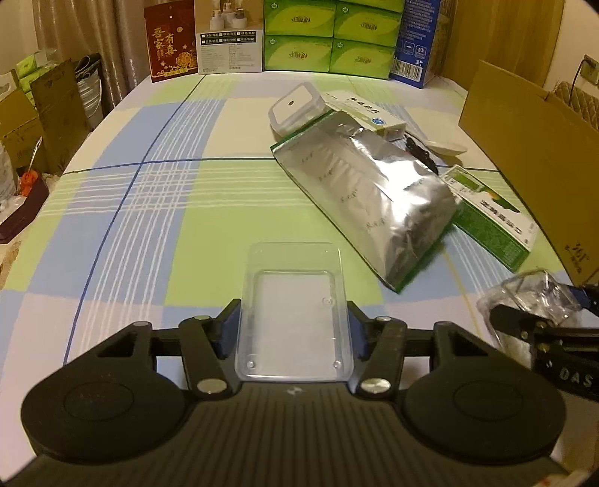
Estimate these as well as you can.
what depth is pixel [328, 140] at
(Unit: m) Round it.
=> 0.23 m
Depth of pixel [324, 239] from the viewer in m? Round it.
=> 0.22 m
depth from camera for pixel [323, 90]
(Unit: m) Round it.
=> 0.43 m
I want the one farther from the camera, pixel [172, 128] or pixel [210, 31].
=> pixel [210, 31]
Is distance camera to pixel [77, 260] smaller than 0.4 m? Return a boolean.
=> true
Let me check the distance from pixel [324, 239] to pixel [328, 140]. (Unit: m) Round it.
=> 0.09 m
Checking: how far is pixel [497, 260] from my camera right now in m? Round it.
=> 0.21 m
